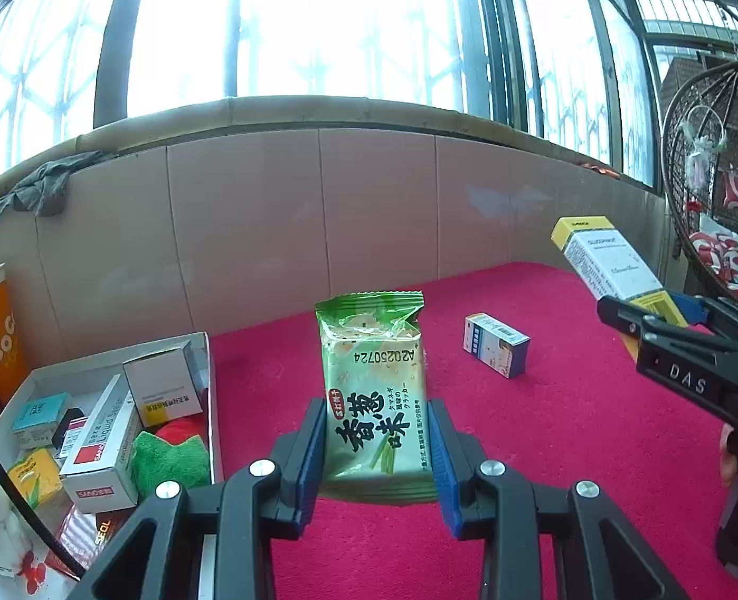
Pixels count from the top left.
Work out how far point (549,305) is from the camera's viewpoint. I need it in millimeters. About 419 millimeters
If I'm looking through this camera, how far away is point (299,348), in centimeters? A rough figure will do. About 35 centimeters
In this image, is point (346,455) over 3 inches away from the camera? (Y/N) Y
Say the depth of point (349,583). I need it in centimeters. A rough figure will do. About 12 centimeters
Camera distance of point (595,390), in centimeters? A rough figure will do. About 24 centimeters
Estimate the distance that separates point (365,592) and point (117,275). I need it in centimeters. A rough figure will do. About 40 centimeters
